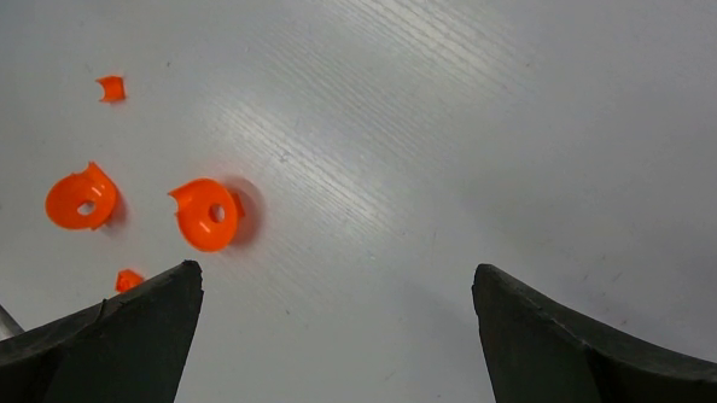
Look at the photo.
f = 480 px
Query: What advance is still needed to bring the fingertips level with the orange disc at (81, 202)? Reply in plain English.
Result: The axial distance from the jaws to the orange disc at (81, 202) is 15.2cm.
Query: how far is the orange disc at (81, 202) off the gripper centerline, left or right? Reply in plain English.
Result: I need to move sideways to line up with the orange disc at (81, 202), and the move is 20.1cm to the left.
